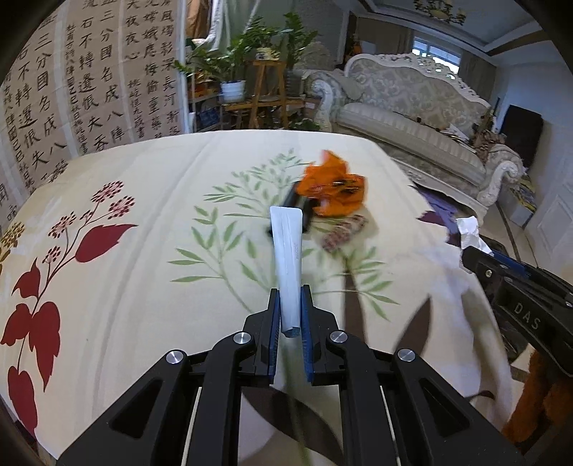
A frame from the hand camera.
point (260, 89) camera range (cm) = 112.8
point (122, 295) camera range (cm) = 13.4
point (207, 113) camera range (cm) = 127.1
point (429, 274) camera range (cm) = 17.3
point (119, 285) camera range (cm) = 13.9
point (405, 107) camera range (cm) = 157.4
